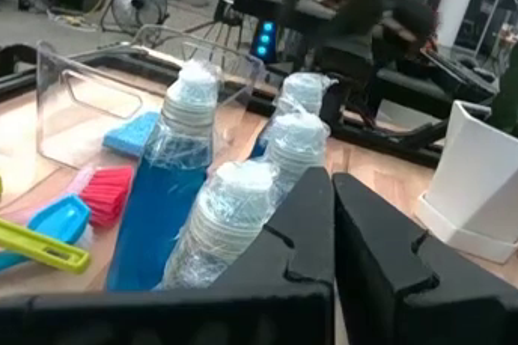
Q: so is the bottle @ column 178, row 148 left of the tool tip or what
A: Yes.
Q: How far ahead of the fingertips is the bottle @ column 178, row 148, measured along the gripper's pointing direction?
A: Roughly 6.6 inches ahead of the tips.
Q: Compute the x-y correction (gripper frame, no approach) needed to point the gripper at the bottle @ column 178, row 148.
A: It's 3.1 inches left and 2.6 inches down.
